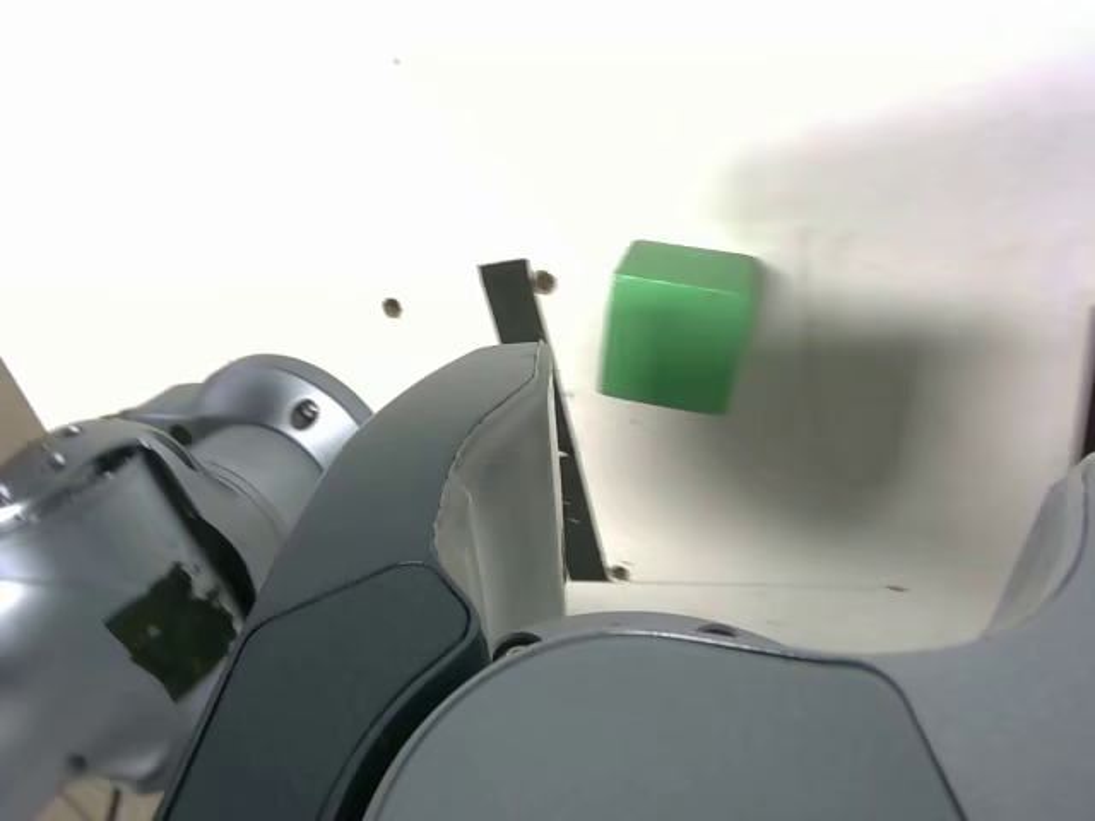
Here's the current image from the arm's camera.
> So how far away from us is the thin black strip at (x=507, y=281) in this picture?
~24.5 cm
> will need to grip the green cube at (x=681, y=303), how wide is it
~4.0 cm
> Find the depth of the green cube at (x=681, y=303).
~18.9 cm
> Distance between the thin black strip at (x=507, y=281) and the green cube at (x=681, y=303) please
~7.8 cm
